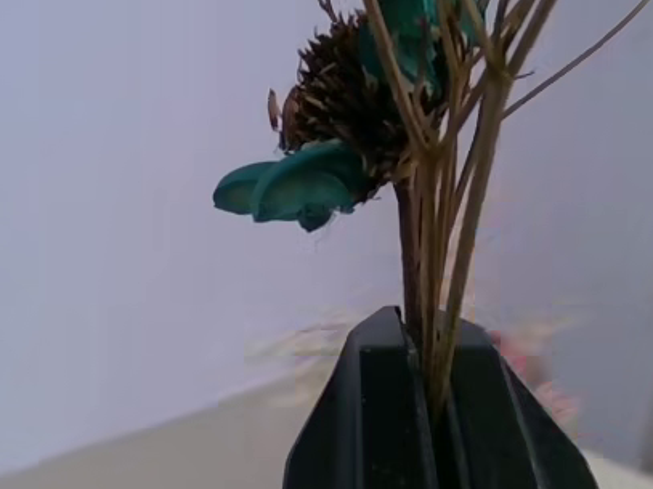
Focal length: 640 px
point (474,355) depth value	7.5 cm
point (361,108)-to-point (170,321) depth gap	64.6 cm
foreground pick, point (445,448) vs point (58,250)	point (445,448)
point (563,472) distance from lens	6.3 cm
